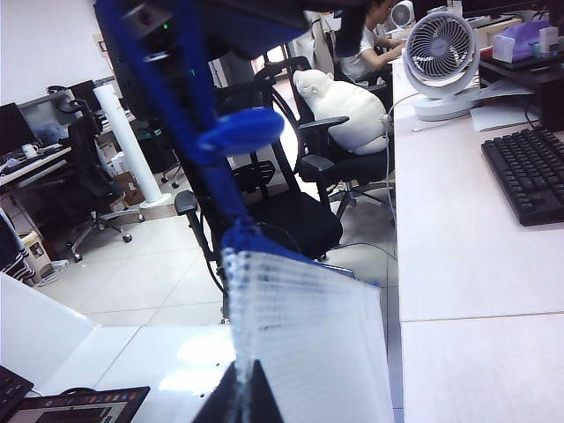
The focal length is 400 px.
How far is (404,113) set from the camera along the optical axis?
4.775 feet

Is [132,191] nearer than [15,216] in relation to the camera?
No

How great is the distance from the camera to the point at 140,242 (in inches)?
121.39

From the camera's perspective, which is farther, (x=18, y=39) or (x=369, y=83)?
(x=18, y=39)

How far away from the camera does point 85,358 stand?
65.6 centimetres

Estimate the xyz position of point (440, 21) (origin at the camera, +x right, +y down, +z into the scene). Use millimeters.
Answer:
(456, -563, 1201)

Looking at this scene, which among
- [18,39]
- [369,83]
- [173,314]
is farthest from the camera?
[18,39]

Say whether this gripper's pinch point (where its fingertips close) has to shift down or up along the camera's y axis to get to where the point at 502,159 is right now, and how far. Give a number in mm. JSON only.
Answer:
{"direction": "up", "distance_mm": 143}

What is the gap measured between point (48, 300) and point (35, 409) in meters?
0.245

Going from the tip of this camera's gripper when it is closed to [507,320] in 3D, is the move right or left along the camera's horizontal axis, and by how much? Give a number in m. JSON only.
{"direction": "right", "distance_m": 0.280}

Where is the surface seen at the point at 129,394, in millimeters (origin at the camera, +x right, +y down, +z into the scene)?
(-192, 225, 492)

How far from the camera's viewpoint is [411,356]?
48.7 centimetres

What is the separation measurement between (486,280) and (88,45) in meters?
4.101

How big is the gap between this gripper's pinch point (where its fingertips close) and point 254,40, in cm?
10.3

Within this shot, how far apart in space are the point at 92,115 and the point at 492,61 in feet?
9.989

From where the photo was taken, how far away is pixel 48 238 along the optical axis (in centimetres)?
324.3

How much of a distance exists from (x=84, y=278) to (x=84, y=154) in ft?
3.349

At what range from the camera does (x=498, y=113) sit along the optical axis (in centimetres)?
114.7

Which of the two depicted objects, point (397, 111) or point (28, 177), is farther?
point (28, 177)

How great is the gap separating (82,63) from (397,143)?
11.496 feet

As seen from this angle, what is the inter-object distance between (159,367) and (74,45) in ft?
12.762

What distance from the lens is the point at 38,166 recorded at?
10.236ft

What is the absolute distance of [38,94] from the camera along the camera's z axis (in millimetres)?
3459

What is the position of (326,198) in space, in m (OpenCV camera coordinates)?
(0.179, -0.053, 1.818)

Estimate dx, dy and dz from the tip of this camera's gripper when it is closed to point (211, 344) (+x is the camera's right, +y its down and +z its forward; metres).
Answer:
(-0.105, 0.164, 0.507)

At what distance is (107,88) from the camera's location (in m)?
3.365

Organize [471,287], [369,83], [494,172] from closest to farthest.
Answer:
[471,287]
[494,172]
[369,83]
